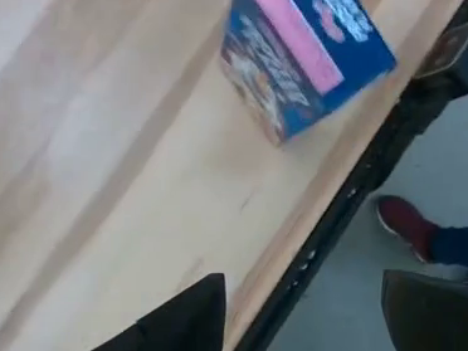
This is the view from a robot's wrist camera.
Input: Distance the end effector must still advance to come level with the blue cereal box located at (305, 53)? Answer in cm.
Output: about 8.8 cm
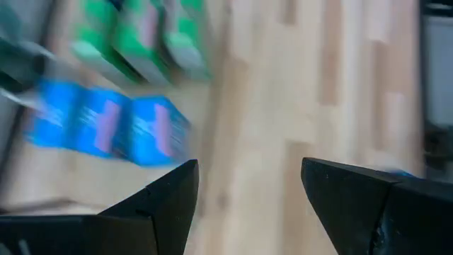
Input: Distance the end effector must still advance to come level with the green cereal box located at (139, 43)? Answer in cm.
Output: about 19.2 cm
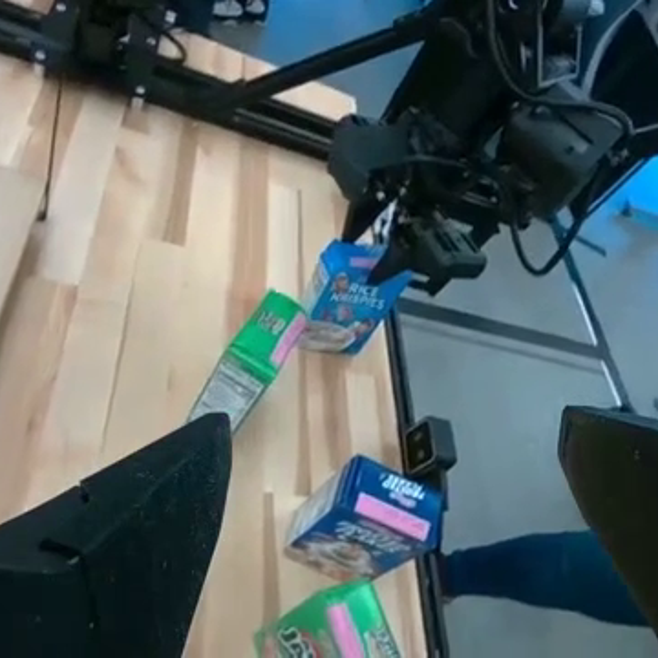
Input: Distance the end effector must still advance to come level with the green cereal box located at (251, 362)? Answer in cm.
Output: about 29.2 cm
